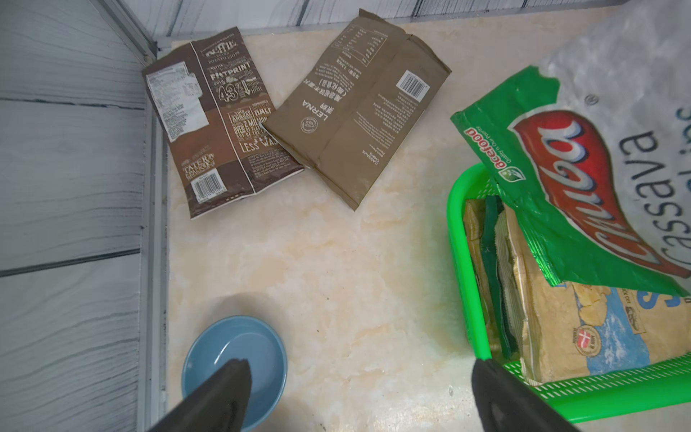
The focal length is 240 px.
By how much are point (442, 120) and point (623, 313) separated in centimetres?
32.4

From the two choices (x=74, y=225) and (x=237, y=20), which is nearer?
(x=74, y=225)

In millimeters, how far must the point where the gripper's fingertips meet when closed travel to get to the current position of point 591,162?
181

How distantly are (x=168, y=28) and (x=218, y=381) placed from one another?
53.7 centimetres

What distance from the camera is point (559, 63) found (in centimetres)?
13.7

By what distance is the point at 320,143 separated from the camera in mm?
352

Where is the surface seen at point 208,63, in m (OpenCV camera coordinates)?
(-0.239, -0.252, 0.399)

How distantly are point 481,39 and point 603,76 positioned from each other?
1.385 feet

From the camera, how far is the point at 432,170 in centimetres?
38.5

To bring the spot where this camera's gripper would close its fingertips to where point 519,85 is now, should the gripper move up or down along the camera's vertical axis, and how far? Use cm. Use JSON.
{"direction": "up", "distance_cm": 13.6}

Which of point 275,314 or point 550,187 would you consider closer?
point 550,187

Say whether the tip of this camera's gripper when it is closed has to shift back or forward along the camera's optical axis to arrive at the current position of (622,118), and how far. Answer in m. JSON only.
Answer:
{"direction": "forward", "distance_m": 0.033}

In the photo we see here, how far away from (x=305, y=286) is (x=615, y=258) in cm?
31.2

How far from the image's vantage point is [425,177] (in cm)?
38.2

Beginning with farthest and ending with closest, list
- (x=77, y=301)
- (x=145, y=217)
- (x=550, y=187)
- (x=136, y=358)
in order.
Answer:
(x=145, y=217) > (x=136, y=358) > (x=77, y=301) > (x=550, y=187)

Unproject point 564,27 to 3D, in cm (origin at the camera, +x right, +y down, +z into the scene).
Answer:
(40.8, -36.1, 46.7)

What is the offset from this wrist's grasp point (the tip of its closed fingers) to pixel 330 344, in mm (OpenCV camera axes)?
(-30, 97, 228)

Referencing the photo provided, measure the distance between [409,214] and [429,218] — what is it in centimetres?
3.2

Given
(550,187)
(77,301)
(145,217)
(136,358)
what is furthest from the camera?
(145,217)

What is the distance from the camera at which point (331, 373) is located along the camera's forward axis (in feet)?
1.03

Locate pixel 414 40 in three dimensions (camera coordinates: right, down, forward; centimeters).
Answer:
(9.6, -27.4, 37.8)

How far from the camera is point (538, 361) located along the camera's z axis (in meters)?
0.23

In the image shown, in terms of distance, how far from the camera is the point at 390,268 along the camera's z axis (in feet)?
1.15

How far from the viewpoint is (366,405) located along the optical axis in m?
0.31

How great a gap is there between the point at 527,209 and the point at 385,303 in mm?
202

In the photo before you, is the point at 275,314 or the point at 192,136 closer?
the point at 275,314

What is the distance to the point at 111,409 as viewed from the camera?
0.904 feet
